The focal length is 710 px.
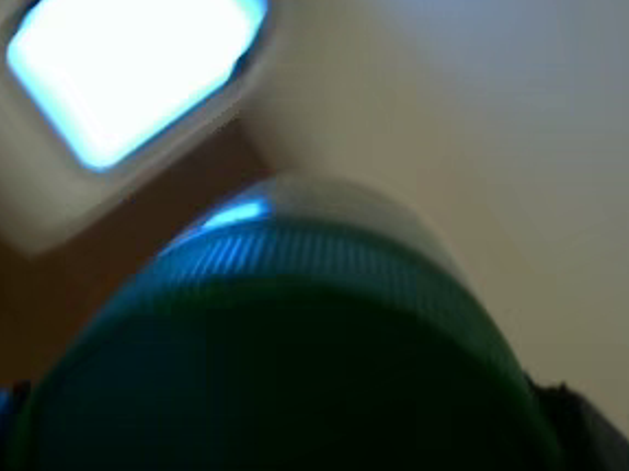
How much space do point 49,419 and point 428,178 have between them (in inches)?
11.35

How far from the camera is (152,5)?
0.898 ft

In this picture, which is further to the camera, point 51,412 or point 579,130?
point 579,130

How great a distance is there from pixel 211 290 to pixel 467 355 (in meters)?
0.025

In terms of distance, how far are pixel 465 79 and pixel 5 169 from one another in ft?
0.635

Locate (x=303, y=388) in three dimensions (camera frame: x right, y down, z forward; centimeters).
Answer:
(-0.1, 1.4, 6.9)

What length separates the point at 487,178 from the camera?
0.319 m

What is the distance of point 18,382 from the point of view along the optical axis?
12.25 inches

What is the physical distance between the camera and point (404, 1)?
28.6 cm

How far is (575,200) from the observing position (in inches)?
11.61

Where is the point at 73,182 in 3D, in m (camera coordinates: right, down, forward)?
(-0.093, -0.020, 0.269)

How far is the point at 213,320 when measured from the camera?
0.069m

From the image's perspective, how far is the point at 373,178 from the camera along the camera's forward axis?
14.63 inches

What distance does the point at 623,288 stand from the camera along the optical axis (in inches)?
12.11

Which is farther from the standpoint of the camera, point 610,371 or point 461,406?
point 610,371

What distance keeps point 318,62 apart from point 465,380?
28.8 cm

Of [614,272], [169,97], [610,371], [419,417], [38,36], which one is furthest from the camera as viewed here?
[610,371]

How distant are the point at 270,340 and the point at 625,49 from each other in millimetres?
215

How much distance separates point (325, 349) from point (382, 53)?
0.261 m

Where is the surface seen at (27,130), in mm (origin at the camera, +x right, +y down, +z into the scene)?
(-109, -40, 262)

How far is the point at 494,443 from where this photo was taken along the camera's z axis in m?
0.070

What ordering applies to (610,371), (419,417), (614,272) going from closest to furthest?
(419,417), (614,272), (610,371)
